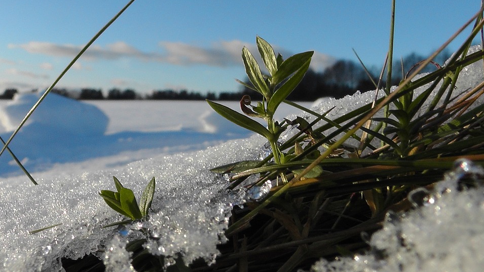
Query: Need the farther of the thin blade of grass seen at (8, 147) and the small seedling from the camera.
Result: the thin blade of grass
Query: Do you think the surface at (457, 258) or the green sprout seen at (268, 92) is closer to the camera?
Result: the surface at (457, 258)
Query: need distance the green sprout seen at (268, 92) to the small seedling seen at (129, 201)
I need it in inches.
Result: 2.8 inches
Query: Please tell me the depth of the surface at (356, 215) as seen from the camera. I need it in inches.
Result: 7.6 inches
